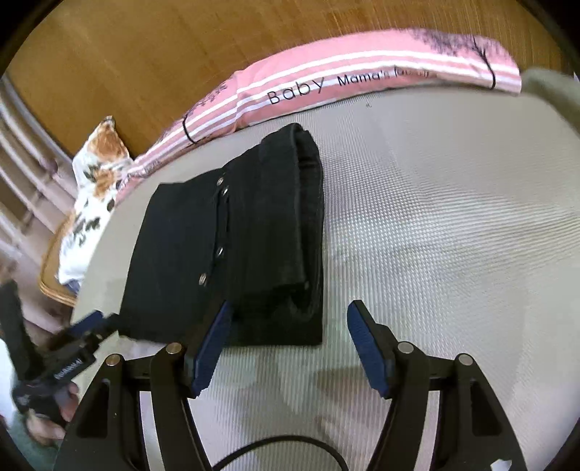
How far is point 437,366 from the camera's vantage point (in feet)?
0.21

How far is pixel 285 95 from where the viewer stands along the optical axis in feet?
0.97

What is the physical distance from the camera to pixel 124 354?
217 mm

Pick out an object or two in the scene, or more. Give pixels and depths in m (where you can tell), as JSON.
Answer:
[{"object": "black cable", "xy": [279, 439]}, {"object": "folded pants", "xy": [232, 246], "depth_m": 0.173}]

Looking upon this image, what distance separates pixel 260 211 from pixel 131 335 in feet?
0.67

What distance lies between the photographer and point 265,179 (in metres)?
0.17

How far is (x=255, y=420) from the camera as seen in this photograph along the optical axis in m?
0.13

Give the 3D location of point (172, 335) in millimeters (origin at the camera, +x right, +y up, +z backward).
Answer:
(-101, -78, -164)

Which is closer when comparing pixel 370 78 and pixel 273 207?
pixel 273 207

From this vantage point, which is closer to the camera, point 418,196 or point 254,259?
point 254,259

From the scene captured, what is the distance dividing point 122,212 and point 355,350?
0.63 meters

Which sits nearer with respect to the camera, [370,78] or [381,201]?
[381,201]

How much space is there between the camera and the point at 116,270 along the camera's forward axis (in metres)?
0.34

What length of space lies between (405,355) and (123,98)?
0.84 m

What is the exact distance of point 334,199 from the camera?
0.670ft

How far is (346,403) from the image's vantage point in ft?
0.38

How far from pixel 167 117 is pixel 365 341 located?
2.409 feet

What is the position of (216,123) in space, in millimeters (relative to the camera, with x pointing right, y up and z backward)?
(-135, 228, -356)
